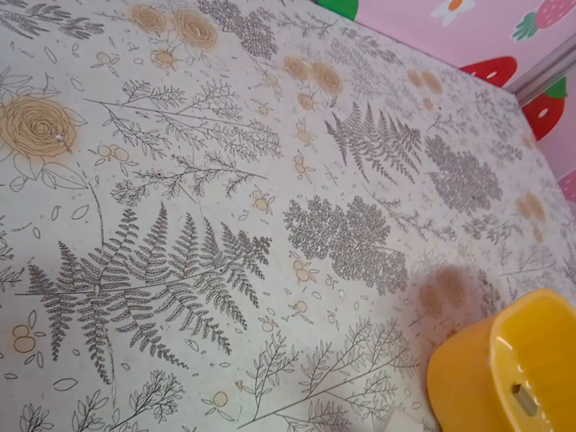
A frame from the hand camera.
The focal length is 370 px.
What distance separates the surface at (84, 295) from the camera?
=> About 19.1 centimetres from the camera.
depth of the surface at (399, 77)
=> 51.6 centimetres.
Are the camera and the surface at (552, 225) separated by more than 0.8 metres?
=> nope
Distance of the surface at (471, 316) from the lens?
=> Roughly 37.1 centimetres.
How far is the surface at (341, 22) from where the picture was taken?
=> Depth: 49.9 centimetres.
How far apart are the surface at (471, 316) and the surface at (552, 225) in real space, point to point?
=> approx 29.3 centimetres
